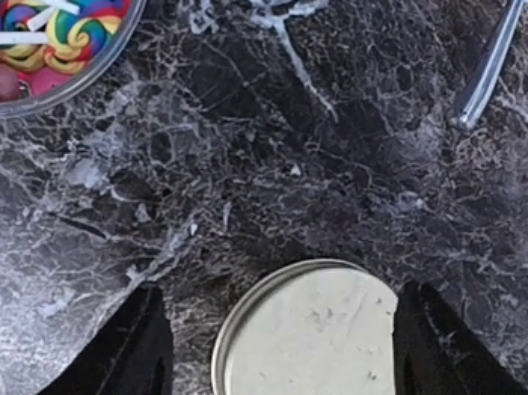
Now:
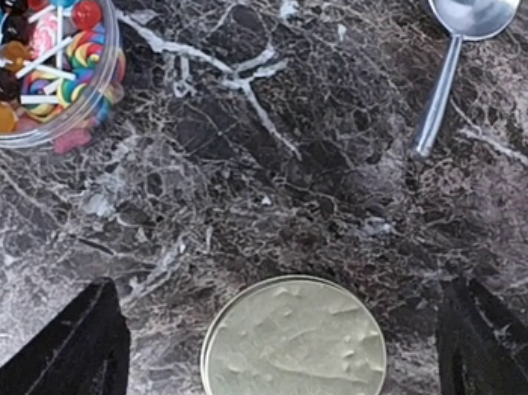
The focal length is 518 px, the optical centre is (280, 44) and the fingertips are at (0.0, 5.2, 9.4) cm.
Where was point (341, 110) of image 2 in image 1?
[384, 65]
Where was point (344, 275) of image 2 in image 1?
[373, 256]
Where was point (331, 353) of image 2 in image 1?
[357, 348]
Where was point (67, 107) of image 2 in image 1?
[60, 50]
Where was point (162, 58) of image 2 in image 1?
out of view
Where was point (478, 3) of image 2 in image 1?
out of view
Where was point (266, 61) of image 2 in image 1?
out of view
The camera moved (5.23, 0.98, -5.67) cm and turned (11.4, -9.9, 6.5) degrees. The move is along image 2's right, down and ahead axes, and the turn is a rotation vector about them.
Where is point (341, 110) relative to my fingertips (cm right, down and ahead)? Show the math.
Same point in image 1: (384, 65)
Lens distortion: small
With the camera's turn undone = (384, 65) rotated by (-11.4, 9.9, -6.5) degrees = (494, 156)
Shift in x = 494 − 341 = 153 px
Pixels from centre = 494 − 280 = 214 px
Depth = (focal length × move right − pixels from centre × move ahead) ÷ shift = (518 × 5.23 − 214 × (-5.67)) ÷ 153 = (2709.14 − (-1213.38)) ÷ 153 = 3922.52 ÷ 153 = 25.6 cm
Right of the camera = (x − centre x) × depth ÷ focal length = (341 − 280) × 25.6 ÷ 518 = 3.0 cm
Down from the camera = (y − centre y) × depth ÷ focal length = (110 − 44) × 25.6 ÷ 518 = 3.3 cm
Offset = (right, down, depth) − fingertips = (3.0, 3.3, 25.6) − (0.0, 5.2, 9.4) = (3.0, -1.9, 16.2) cm
Between the fingers? no
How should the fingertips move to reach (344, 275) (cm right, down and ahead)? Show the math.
Same point in image 1: (373, 256)
Lens distortion: large, but it has little effect on this depth
With the camera's turn undone = (373, 256) rotated by (-11.4, 9.9, -6.5) degrees = (521, 385)
Shift in x = 521 − 344 = 177 px
Pixels from centre = 521 − 280 = 241 px
Depth = (focal length × move right − pixels from centre × move ahead) ÷ shift = (518 × 5.23 − 241 × (-5.67)) ÷ 177 = (2709.14 − (-1366.47)) ÷ 177 = 4075.61 ÷ 177 = 23.0 cm
Right of the camera ≈ 3.1 cm
Down from the camera ≈ 11.1 cm
Offset = (right, down, depth) − fingertips = (3.1, 11.1, 23.0) − (0.0, 5.2, 9.4) = (3.1, 5.9, 13.6) cm
Between the fingers? no
